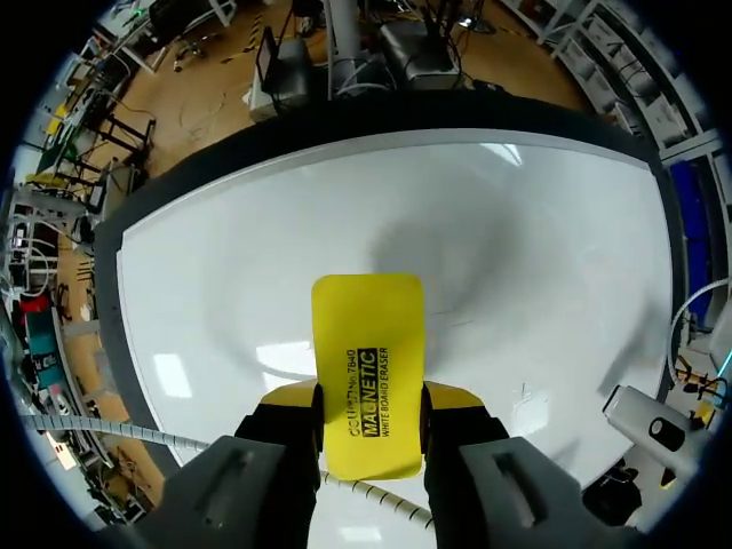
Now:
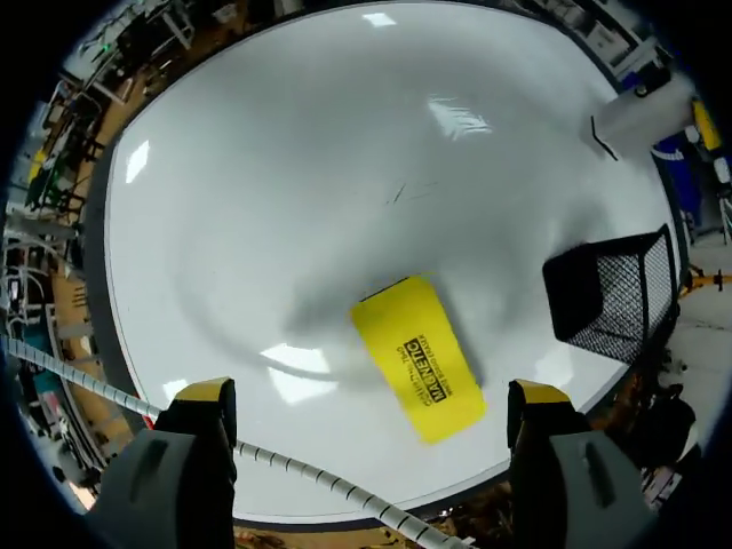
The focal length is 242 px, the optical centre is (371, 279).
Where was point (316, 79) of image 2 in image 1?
hidden
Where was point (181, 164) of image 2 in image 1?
[224, 384]
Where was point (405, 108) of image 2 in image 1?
hidden
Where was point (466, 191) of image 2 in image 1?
hidden
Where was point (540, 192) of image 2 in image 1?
hidden
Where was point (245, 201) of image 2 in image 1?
hidden
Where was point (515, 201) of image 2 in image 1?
hidden
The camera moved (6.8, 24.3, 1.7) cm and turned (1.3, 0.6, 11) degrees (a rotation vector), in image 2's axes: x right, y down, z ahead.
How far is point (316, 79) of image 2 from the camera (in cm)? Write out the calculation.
Same point in image 1: hidden, so can't triangulate
Depth ≈ 16.1 cm
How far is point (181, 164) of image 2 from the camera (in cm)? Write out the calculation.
Same point in image 1: (224, 384)
Lens distortion: too large to triangulate
Depth ≈ 16.2 cm
